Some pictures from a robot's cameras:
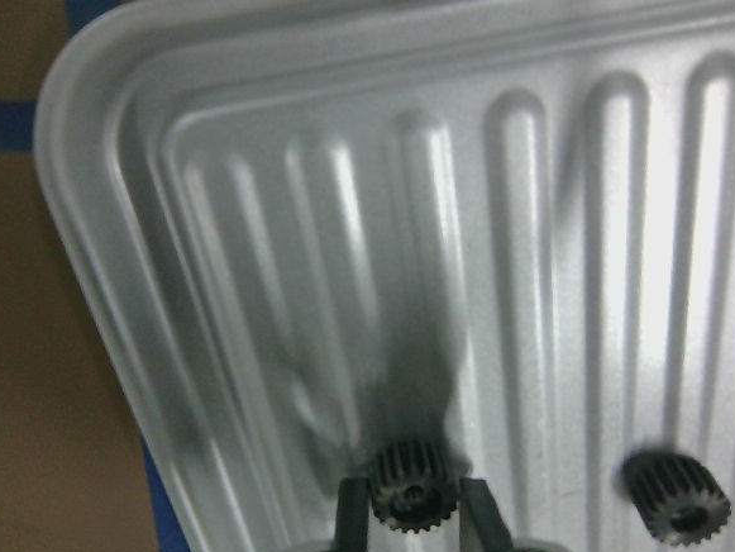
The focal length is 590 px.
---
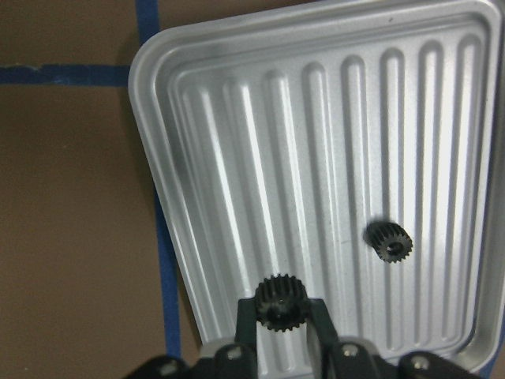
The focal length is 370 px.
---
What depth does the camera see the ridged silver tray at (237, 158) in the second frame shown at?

0.198m

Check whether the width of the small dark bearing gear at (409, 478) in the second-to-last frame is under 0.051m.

yes

